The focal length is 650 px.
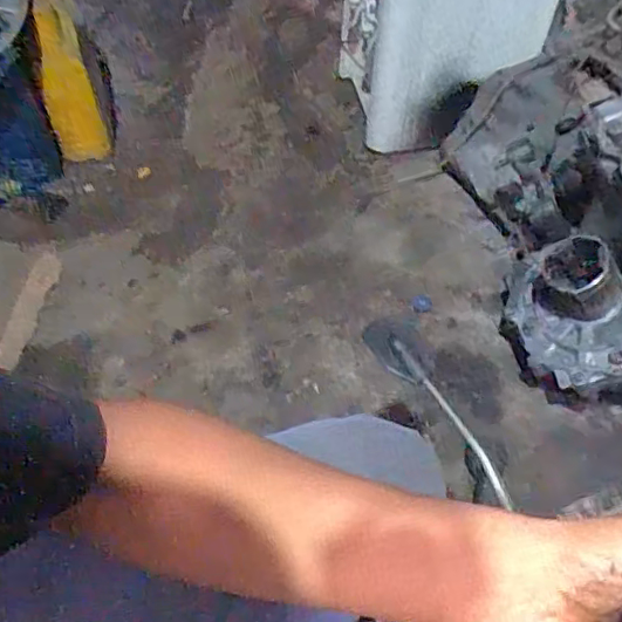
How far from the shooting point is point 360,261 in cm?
119.9

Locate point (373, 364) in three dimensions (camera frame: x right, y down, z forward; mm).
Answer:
(99, 87, 1042)

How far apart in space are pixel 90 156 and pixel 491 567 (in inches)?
44.90

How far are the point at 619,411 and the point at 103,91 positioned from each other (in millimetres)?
998

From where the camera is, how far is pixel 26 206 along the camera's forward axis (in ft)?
3.996

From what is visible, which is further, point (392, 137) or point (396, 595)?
point (392, 137)

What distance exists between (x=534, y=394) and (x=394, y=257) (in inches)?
14.10

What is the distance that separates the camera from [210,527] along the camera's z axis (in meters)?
0.337

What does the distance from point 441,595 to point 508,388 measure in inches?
29.77

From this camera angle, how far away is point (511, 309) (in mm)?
1005

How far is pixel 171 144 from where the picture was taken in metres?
1.292

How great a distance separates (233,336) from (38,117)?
52.1cm

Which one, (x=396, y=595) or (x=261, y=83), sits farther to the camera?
(x=261, y=83)

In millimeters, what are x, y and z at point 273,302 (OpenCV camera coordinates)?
(-63, -12, 1090)

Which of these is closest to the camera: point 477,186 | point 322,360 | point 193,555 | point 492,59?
point 193,555

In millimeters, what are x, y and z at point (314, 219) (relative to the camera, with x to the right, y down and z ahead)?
(7, -175, 1273)

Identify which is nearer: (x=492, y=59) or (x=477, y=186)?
(x=477, y=186)

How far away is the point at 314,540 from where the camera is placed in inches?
12.45

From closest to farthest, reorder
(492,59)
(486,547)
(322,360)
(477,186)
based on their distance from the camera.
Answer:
(486,547) < (322,360) < (477,186) < (492,59)

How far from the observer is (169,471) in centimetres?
33.9

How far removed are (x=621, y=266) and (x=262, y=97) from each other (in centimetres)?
86.9

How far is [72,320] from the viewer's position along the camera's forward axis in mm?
1075

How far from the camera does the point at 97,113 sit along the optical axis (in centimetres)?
118.1
